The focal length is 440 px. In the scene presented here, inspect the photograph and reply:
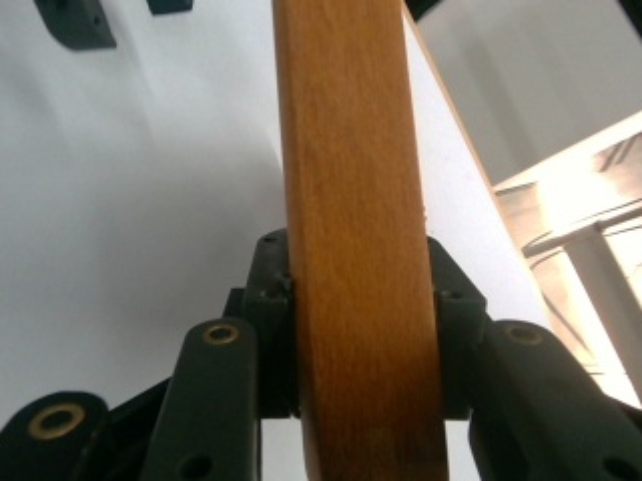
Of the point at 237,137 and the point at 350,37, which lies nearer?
the point at 350,37

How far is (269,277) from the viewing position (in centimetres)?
8.8

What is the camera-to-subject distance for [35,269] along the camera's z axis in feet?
0.53

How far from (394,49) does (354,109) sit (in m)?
0.01

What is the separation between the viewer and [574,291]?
4.634 ft

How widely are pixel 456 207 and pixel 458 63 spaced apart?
4.460 ft

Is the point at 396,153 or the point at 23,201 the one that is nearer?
the point at 396,153

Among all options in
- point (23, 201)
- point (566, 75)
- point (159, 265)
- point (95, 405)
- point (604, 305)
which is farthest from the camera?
point (566, 75)

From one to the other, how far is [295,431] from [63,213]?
14.1cm

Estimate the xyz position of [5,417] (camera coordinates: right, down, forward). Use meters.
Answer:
(-0.105, 0.059, 0.140)

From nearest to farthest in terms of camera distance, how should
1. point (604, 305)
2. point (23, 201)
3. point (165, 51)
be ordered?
point (23, 201) → point (165, 51) → point (604, 305)

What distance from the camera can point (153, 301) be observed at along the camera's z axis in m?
0.19

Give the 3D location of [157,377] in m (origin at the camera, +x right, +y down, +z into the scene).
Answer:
(-0.067, 0.056, 0.176)

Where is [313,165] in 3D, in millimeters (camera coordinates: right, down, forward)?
(-1, -14, 79)

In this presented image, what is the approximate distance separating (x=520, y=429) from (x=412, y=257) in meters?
0.03

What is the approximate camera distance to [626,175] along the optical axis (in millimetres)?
2320

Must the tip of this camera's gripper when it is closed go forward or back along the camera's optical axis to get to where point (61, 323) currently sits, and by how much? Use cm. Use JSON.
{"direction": "forward", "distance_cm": 4.8}

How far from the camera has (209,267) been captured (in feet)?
0.69

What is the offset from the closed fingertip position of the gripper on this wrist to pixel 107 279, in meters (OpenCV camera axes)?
(-0.094, 0.010, 0.065)

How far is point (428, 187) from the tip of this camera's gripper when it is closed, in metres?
0.27

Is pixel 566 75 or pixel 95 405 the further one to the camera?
pixel 566 75

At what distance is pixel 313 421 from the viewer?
0.08 m

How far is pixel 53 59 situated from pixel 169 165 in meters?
0.07

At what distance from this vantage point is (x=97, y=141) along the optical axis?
197mm

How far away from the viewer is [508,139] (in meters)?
1.46

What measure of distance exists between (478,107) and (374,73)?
1593 mm

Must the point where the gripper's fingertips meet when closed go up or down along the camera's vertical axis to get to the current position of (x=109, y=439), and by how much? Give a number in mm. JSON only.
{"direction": "down", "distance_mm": 21}
